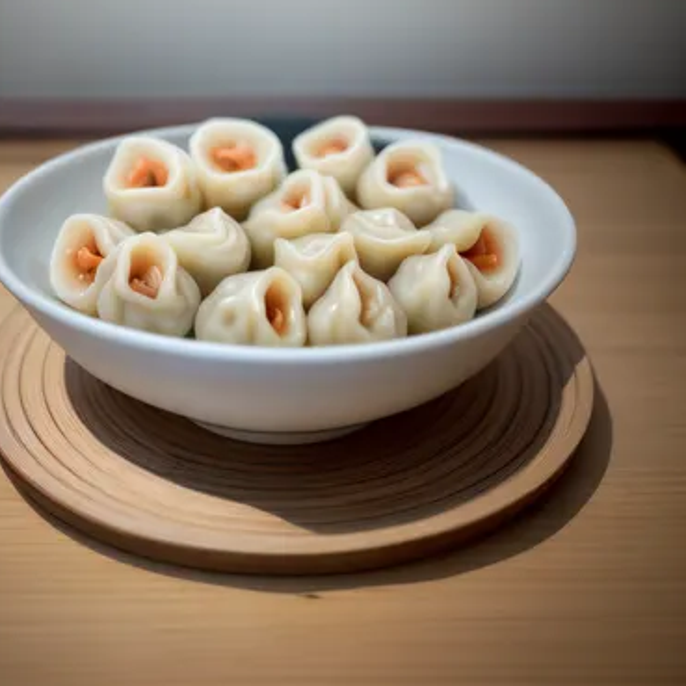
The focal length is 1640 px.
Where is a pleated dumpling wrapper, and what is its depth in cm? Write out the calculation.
Position in the image: (255, 311)
Endpoints: (197, 316), (302, 307)
Apparent size = √((302 - 197)² + (316 - 307)²) = 105 px
Actual size ≈ 3.6 cm
Depth = focal length · actual size / apparent size = 1640 · 3.6 / 105 = 56.2 cm
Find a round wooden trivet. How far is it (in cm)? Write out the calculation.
Position in the image: (287, 486)
Endpoints: (2, 458), (571, 452)
Apparent size = √((571 - 2)² + (458 - 452)²) = 569 px
Actual size ≈ 19.9 cm
Depth = focal length · actual size / apparent size = 1640 · 19.9 / 569 = 57.4 cm
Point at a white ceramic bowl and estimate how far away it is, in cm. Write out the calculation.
Position in the image: (281, 372)
Endpoints: (8, 289), (538, 305)
Apparent size = √((538 - 8)² + (305 - 289)²) = 530 px
Actual size ≈ 17.7 cm
Depth = focal length · actual size / apparent size = 1640 · 17.7 / 530 = 54.8 cm
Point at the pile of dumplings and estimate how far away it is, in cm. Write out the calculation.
Position in the image: (281, 240)
Endpoints: (58, 237), (515, 244)
Apparent size = √((515 - 58)² + (244 - 237)²) = 457 px
Actual size ≈ 17.0 cm
Depth = focal length · actual size / apparent size = 1640 · 17.0 / 457 = 61.0 cm
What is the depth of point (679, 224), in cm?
79.3
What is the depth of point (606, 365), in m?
0.65
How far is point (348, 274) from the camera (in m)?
0.57
